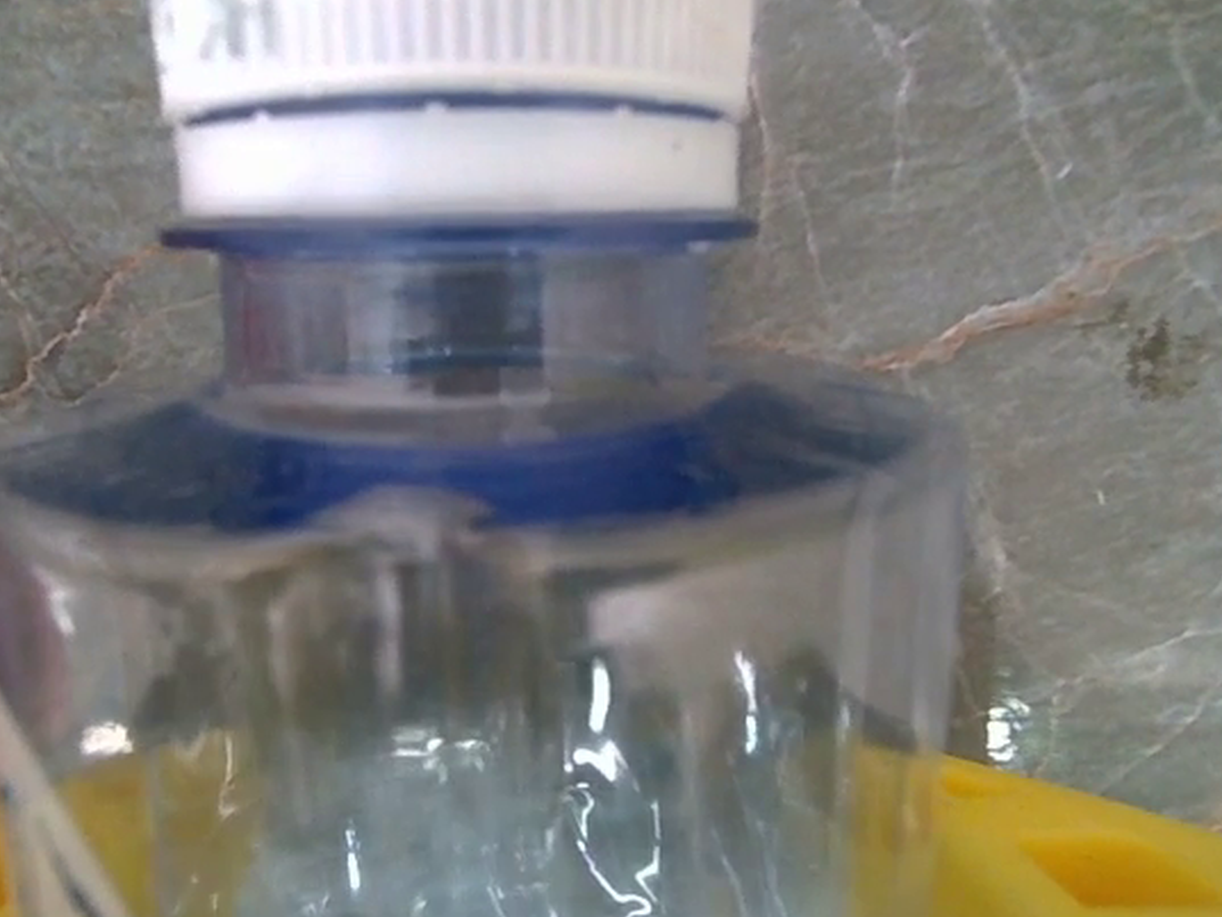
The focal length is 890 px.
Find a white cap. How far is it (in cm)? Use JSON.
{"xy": [283, 1], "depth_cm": 6.6}
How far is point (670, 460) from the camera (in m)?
0.084
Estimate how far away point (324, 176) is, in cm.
6.9
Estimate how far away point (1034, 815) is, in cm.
7.2
